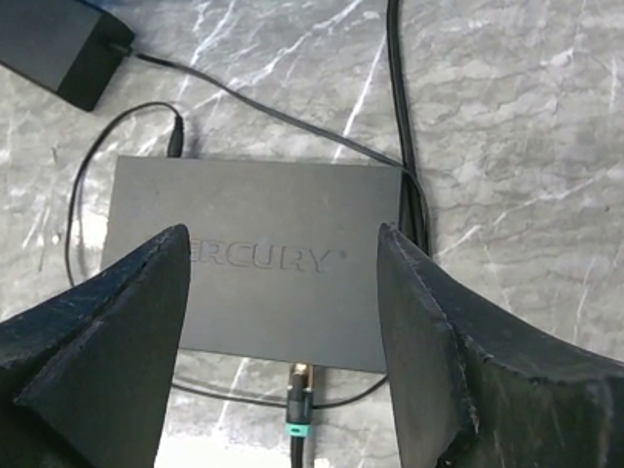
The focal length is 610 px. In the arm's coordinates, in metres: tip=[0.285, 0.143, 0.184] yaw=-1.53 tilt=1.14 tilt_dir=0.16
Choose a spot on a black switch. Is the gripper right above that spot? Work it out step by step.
Black switch: at (258, 257)
Going straight down, the gripper lands at: (383, 283)
Offset right in the picture ≈ -0.059 m
Offset up in the picture ≈ 0.012 m
Picture right, in the arm's axes = (cos(yaw), sin(yaw)) = (cos(-1.53), sin(-1.53)) = (0.041, -0.999)
Picture up, in the arm's axes = (-sin(yaw), cos(yaw)) = (0.999, 0.041)
Move = offset right × picture right + offset up × picture up = -0.059 × (0.041, -0.999) + 0.012 × (0.999, 0.041) = (0.010, 0.059) m
Goal = tip + move = (0.285, 0.143) + (0.010, 0.059) = (0.295, 0.202) m
Length of the move = √(0.010² + 0.059²) = 0.060 m
Lined up (within 0.02 m)? 0.060 ≥ 0.02, so no
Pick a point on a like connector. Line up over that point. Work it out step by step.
Like connector: at (298, 391)
Going straight down, the gripper lands at: (383, 283)
Offset right in the picture ≈ -0.040 m
Offset up in the picture ≈ -0.052 m
Picture right, in the arm's axes = (cos(yaw), sin(yaw)) = (cos(-1.53), sin(-1.53)) = (0.041, -0.999)
Picture up, in the arm's axes = (-sin(yaw), cos(yaw)) = (0.999, 0.041)
Move = offset right × picture right + offset up × picture up = -0.040 × (0.041, -0.999) + (-0.052) × (0.999, 0.041) = (-0.054, 0.038) m
Goal = tip + move = (0.285, 0.143) + (-0.054, 0.038) = (0.231, 0.181) m
Length of the move = √((-0.054)² + 0.038²) = 0.066 m
Lined up before the move (within 0.02 m)? 0.066 ≥ 0.02, so no
